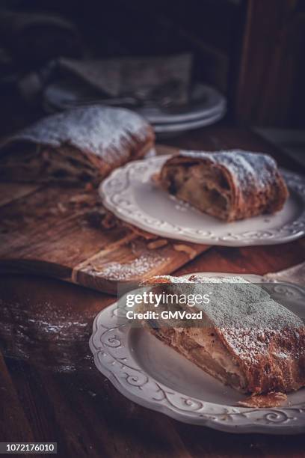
[request] I need to know which of the stacked plate in background near (154, 113) and the spot at (49, 337) is farther from the camera.
[reply] As for the stacked plate in background near (154, 113) and the spot at (49, 337), the farther away is the stacked plate in background near (154, 113).
[request] When you look at this photo, can you tell me which of the two, the spot at (125, 327) or the spot at (142, 78), is positioned farther away from the camera that took it?
[reply] Comparing how far the spot at (125, 327) and the spot at (142, 78) are from the camera, the farther is the spot at (142, 78).
[request] What distance separates the spot at (252, 29) from the camera?
[reply] The distance from the camera to the spot at (252, 29) is 107.0 cm.
